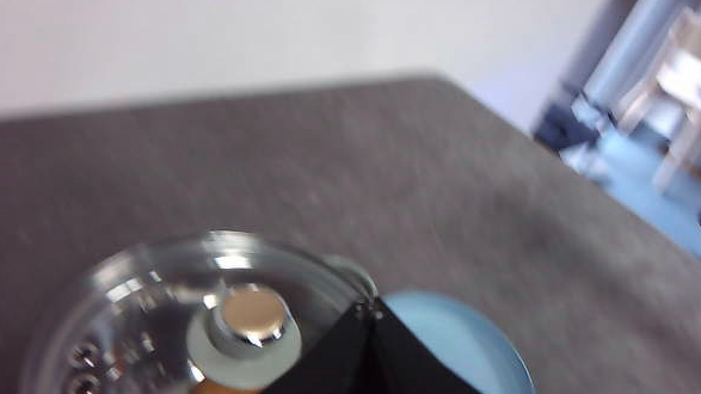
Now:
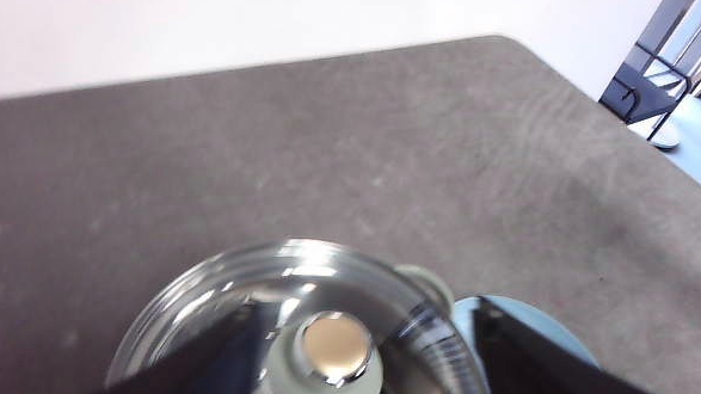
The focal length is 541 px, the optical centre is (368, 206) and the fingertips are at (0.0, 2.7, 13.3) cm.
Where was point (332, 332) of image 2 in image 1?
[250, 302]
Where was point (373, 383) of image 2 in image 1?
[291, 349]
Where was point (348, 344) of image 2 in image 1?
[265, 311]
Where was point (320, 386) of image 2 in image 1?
[241, 351]
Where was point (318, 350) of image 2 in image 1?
[237, 317]
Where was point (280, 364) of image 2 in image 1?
[202, 336]
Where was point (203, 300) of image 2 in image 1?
[127, 287]
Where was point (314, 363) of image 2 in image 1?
[234, 327]
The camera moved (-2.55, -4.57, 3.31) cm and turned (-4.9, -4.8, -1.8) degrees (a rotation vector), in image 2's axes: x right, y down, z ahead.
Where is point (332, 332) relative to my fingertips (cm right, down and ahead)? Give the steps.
Match in image 1: (250, 302)
Lens distortion: small
Without the rotation = (250, 302) rotated by (4.9, 4.8, 1.8) degrees = (296, 251)
Shift in y = 251 - 332 = -81 px
Pixels from centre = 251 - 206 = 45 px
Depth = (focal length * move down - pixels from centre * move ahead) / shift = (541 * (-4.57) - 45 * 3.31) / (-81) = (-2472.37 - 148.95) / (-81) = -2621.32 / (-81) = 32.4 cm
Right of the camera = (x - centre x) * depth / focal length = (332 - 368) * 32.4 / 541 = -2.2 cm
Down from the camera = (y - centre y) * depth / focal length = (332 - 206) * 32.4 / 541 = 7.5 cm
Offset = (right, down, depth) - fingertips = (-2.2, 7.5, 32.4) - (0.0, 2.7, 13.3) = (-2.2, 4.8, 19.1) cm
Is that point where the fingertips would close? no
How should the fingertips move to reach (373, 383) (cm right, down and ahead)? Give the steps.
Match in image 1: (291, 349)
Lens distortion: small
Without the rotation = (291, 349) rotated by (4.9, 4.8, 1.8) degrees = (334, 298)
Shift in y = 298 - 383 = -85 px
Pixels from centre = 298 - 206 = 92 px
Depth = (focal length * move down - pixels from centre * move ahead) / shift = (541 * (-4.57) - 92 * 3.31) / (-85) = (-2472.37 - 304.52) / (-85) = -2776.89 / (-85) = 32.7 cm
Right of the camera = (x - centre x) * depth / focal length = (373 - 368) * 32.7 / 541 = 0.3 cm
Down from the camera = (y - centre y) * depth / focal length = (383 - 206) * 32.7 / 541 = 10.7 cm
Offset = (right, down, depth) - fingertips = (0.3, 10.7, 32.7) - (0.0, 2.7, 13.3) = (0.3, 8.0, 19.4) cm
Is that point where the fingertips would close? no
